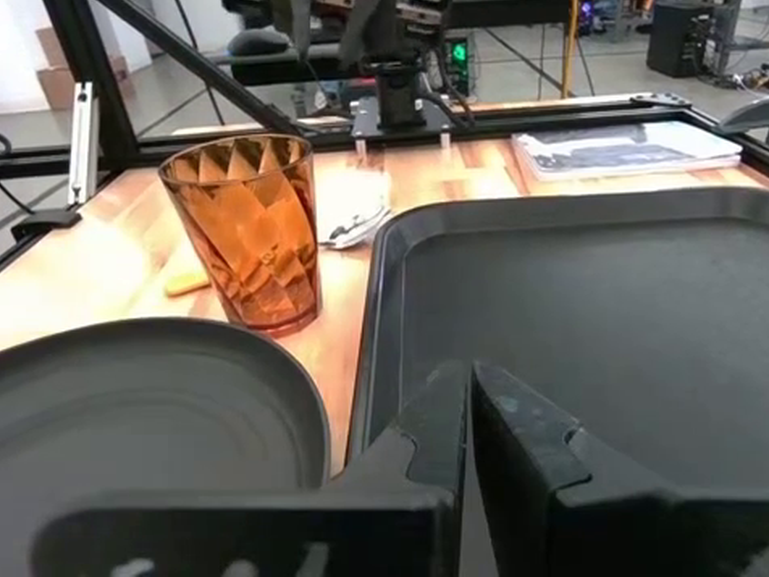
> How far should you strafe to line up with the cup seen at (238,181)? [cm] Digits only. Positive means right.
-11.2
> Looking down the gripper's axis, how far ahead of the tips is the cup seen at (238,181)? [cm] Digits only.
19.4
